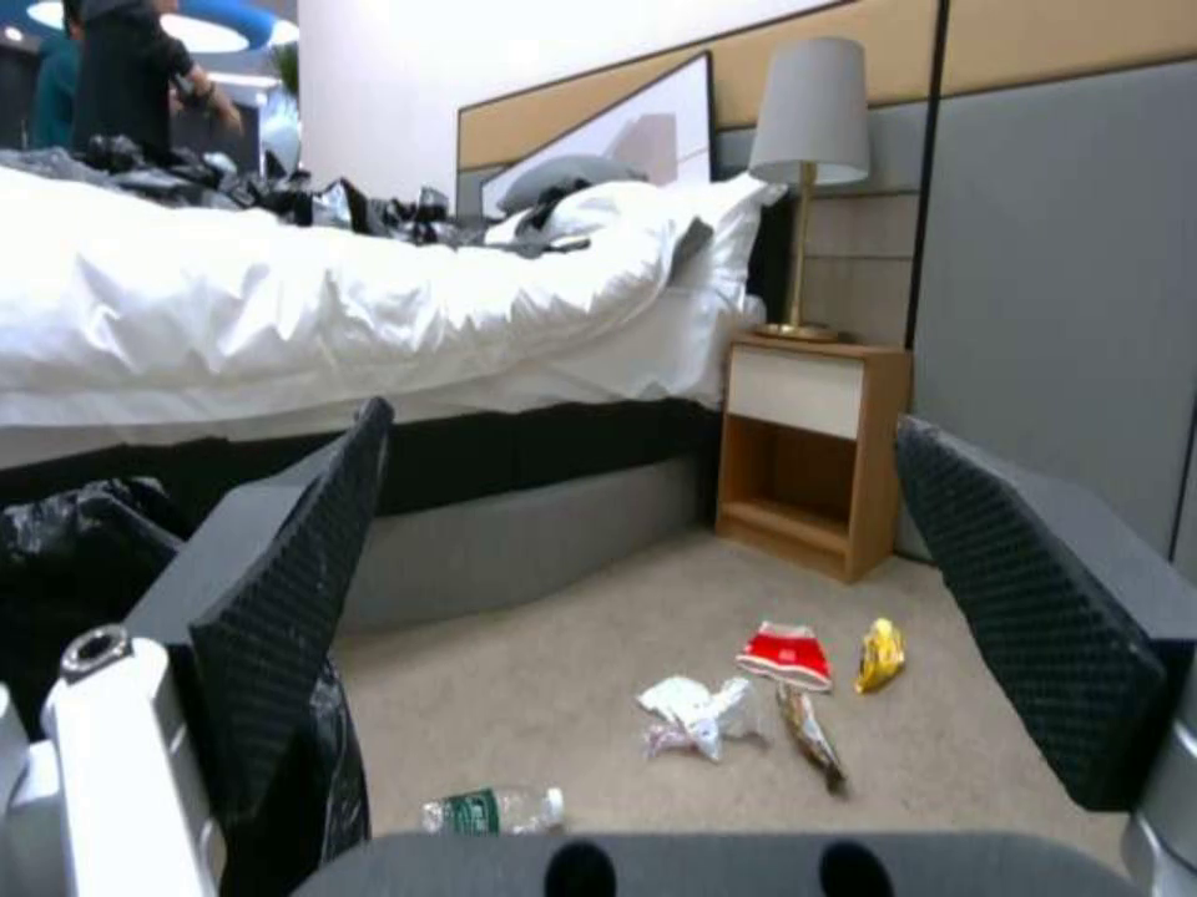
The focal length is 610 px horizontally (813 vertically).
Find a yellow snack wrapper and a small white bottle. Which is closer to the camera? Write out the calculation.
Yellow snack wrapper: pixel (883, 655), depth ~ 111.0 cm
Small white bottle: pixel (493, 811), depth ~ 68.5 cm
Comparison: 68.5 < 111.0
Closer: small white bottle
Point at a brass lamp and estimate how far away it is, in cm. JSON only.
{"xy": [812, 126], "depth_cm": 147.2}
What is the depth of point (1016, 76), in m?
1.372
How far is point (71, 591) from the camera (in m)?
0.262
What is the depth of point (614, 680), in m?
1.029
